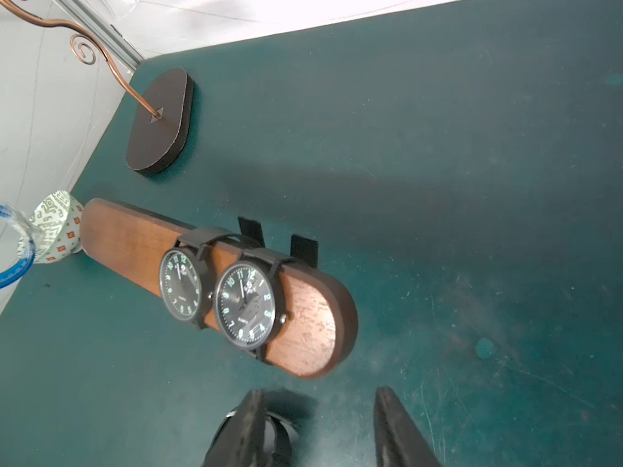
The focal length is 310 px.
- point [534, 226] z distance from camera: 10.1 in
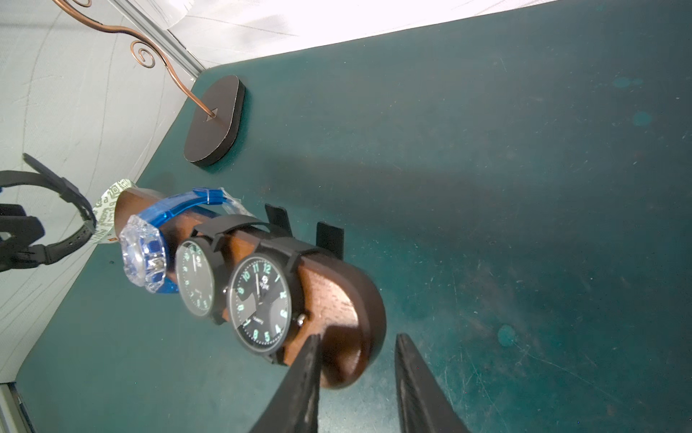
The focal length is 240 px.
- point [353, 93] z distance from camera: 15.4 in
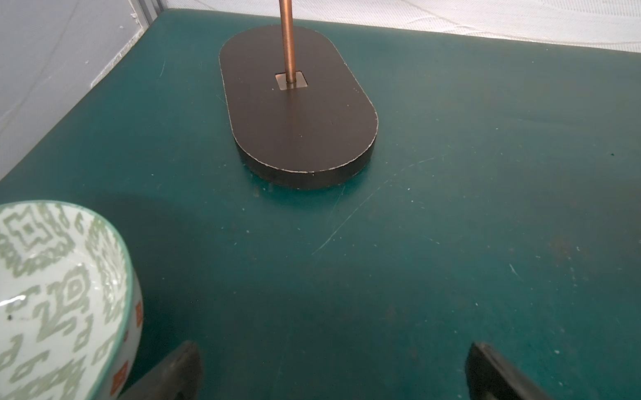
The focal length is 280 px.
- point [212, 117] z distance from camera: 10.0 in
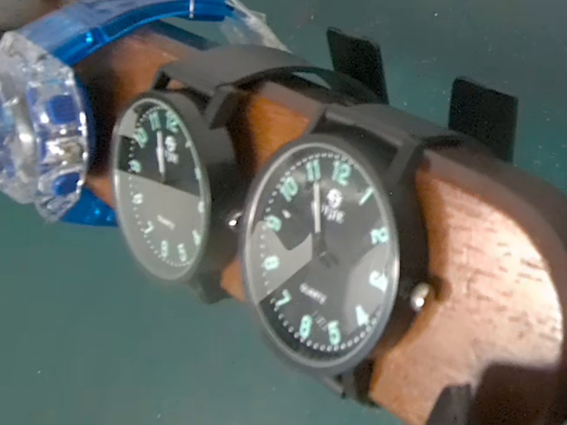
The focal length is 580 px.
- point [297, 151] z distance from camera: 4.7 in
